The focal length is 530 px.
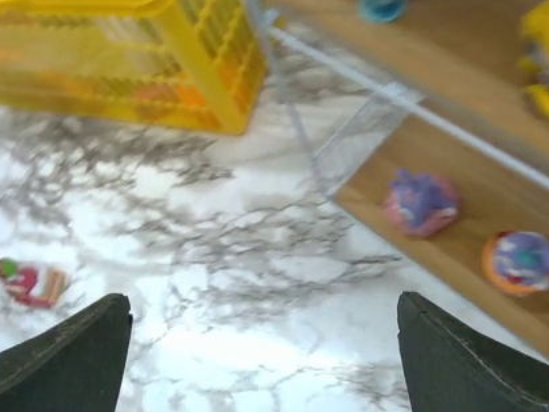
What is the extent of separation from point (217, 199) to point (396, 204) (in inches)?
7.99

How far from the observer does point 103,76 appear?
53.4 centimetres

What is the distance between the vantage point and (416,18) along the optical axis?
272mm

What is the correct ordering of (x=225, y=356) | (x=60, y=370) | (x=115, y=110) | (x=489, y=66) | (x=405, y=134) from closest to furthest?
1. (x=60, y=370)
2. (x=489, y=66)
3. (x=225, y=356)
4. (x=405, y=134)
5. (x=115, y=110)

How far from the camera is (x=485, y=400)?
0.267 ft

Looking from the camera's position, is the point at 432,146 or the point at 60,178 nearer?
the point at 432,146

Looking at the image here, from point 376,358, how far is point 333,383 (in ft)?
0.142

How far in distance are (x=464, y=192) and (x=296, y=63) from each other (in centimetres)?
25.4

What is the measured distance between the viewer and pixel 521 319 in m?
0.414

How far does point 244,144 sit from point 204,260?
13.8 centimetres

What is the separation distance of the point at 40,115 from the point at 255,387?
1.552 feet

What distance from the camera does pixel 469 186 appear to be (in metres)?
0.474

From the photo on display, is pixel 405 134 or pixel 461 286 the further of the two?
pixel 405 134

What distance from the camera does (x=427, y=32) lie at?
0.266 meters

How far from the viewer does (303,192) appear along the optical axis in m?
0.538

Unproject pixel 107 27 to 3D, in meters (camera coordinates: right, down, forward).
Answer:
(-0.136, -0.145, 0.434)

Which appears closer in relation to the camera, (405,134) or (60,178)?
(405,134)

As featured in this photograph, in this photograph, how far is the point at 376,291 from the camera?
472 mm

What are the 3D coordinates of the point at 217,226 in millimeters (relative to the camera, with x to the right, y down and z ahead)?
(-59, 21, 551)

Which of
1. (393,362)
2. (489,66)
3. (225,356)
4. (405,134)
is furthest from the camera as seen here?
(405,134)

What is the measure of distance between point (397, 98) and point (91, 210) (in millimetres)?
443

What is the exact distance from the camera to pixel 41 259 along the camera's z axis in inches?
23.67

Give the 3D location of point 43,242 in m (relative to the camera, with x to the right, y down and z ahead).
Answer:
(-0.270, 0.042, 0.611)
